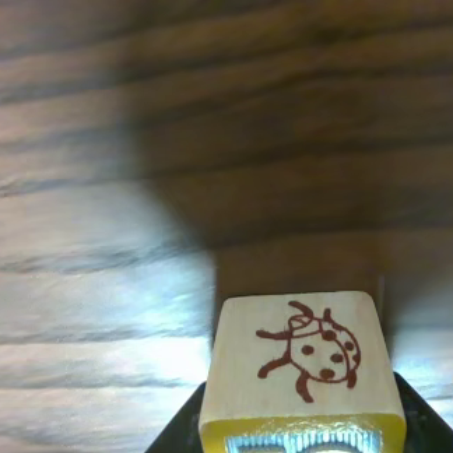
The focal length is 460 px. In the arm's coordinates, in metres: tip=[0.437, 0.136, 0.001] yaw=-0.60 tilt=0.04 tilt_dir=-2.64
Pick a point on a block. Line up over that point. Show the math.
Block: at (302, 427)
Where the gripper would land: (289, 415)
Offset right in the image ≈ 0.002 m
Offset up in the image ≈ 0.016 m (measured in the arm's xy plane; from this camera angle, the point appears below the landing spot)
Image right, in the arm's axes = (cos(yaw), sin(yaw)) = (cos(-0.60), sin(-0.60)) = (0.825, -0.565)
Image up, in the arm's axes = (-sin(yaw), cos(yaw)) = (0.565, 0.825)
Move = offset right × image right + offset up × image up = 0.002 × (0.825, -0.565) + 0.016 × (0.565, 0.825) = (0.011, 0.012) m
New position = tip + move = (0.437, 0.136) + (0.011, 0.012) = (0.448, 0.148) m
Length of the move = √(0.011² + 0.012²) = 0.016 m
Lined up before moving (within 0.02 m)? 0.016 < 0.02, so yes
